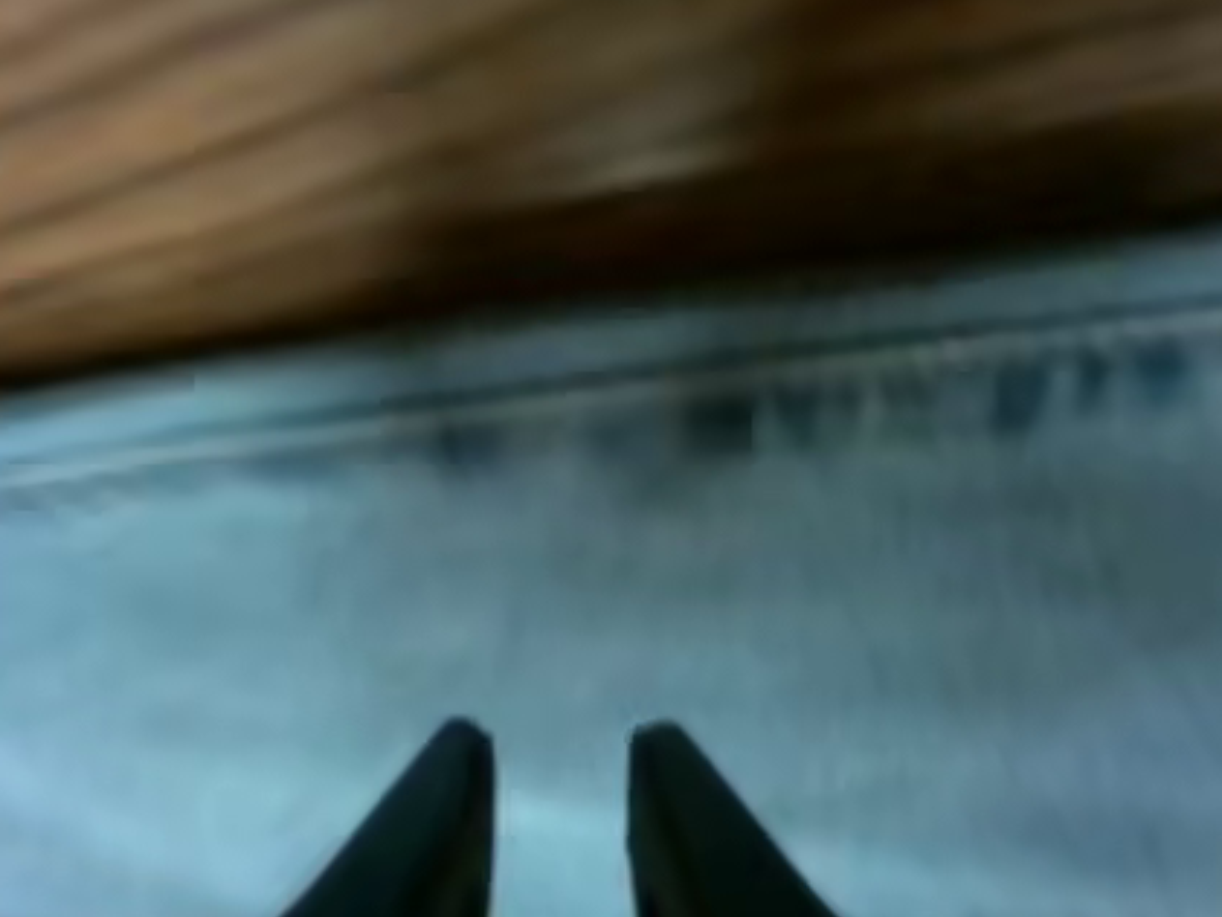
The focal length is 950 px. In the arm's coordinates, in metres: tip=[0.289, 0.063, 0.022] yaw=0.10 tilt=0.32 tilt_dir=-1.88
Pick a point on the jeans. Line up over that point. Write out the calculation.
Jeans: pixel (1014, 535)
Going straight down, the gripper lands at: (591, 535)
Gap right in the image ≈ 0.048 m
Gap up in the image ≈ 0.008 m
Image right, in the arm's axes = (cos(yaw), sin(yaw)) = (cos(0.10), sin(0.10)) = (0.995, 0.100)
Image up, in the arm's axes = (-sin(yaw), cos(yaw)) = (-0.100, 0.995)
Move = gap right · image right + gap up · image up = 0.048 · (0.995, 0.100) + 0.008 · (-0.100, 0.995) = (0.047, 0.013) m
New position = tip + move = (0.289, 0.063) + (0.047, 0.013) = (0.336, 0.076) m
Length of the move = √(0.047² + 0.013²) = 0.049 m
Lined up already (within 0.02 m)? 0.049 ≥ 0.02, so no
